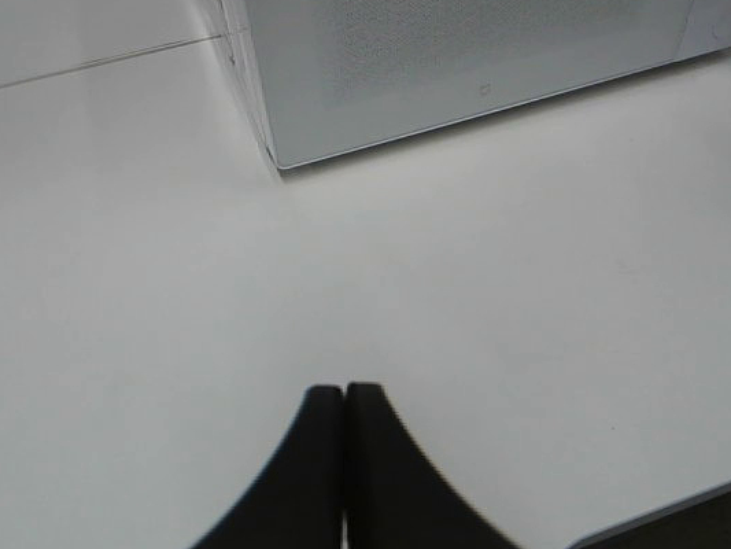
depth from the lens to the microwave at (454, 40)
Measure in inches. Around 18.6 inches.
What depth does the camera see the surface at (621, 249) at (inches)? Around 18.1 inches.
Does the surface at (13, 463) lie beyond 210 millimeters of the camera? Yes.
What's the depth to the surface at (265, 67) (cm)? Around 44.4 centimeters.
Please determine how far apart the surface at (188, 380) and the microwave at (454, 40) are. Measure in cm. Around 29.1 centimeters.
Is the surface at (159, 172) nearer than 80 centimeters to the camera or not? Yes.
